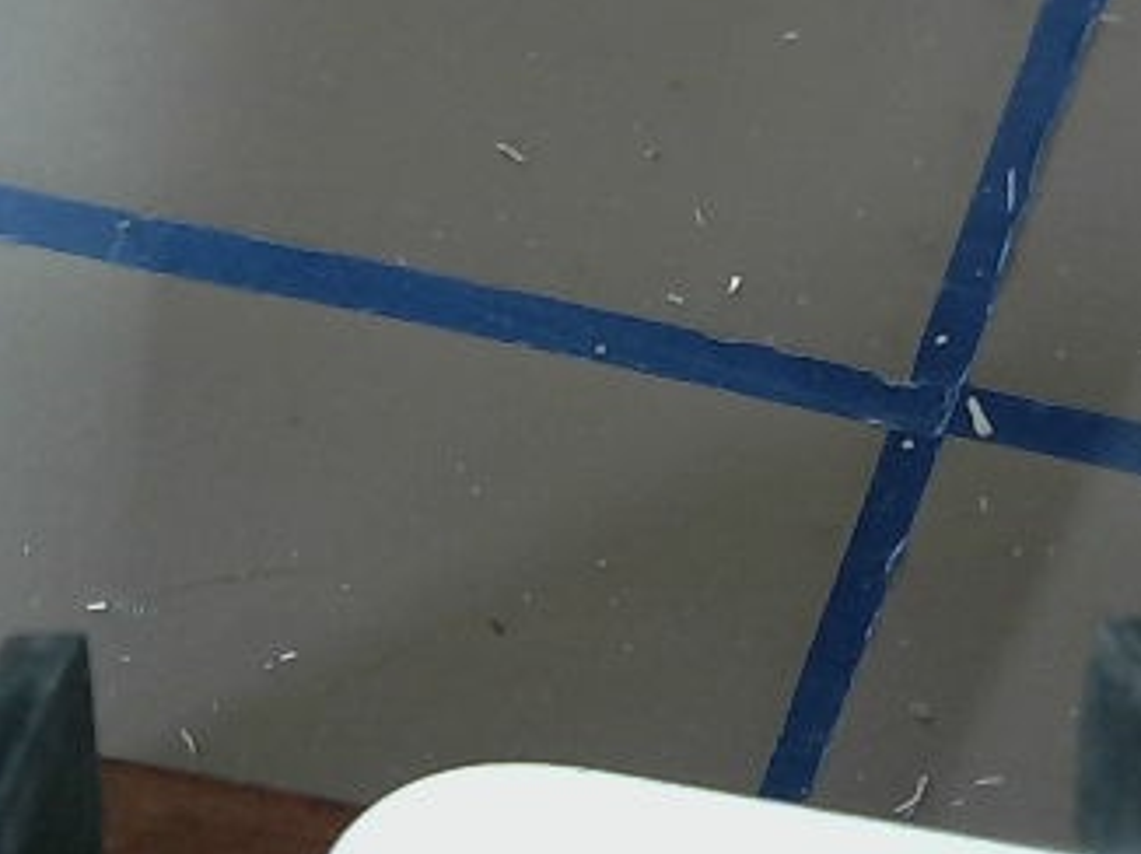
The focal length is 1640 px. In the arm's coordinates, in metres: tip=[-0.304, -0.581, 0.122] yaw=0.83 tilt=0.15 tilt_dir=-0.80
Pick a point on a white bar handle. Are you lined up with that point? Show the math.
White bar handle: pixel (512, 845)
Going straight down, the gripper lands at: (556, 223)
Offset right in the picture ≈ -0.007 m
Offset up in the picture ≈ -0.020 m
Picture right, in the arm's axes = (cos(yaw), sin(yaw)) = (cos(0.83), sin(0.83)) = (0.675, 0.738)
Picture up, in the arm's axes = (-sin(yaw), cos(yaw)) = (-0.738, 0.675)
Move = offset right × picture right + offset up × picture up = -0.007 × (0.675, 0.738) + (-0.020) × (-0.738, 0.675) = (0.010, -0.019) m
Goal = tip + move = (-0.304, -0.581) + (0.010, -0.019) = (-0.294, -0.600) m
Length of the move = √(0.010² + (-0.019)²) = 0.021 m
Lined up (within 0.02 m)? 0.021 ≥ 0.02, so no
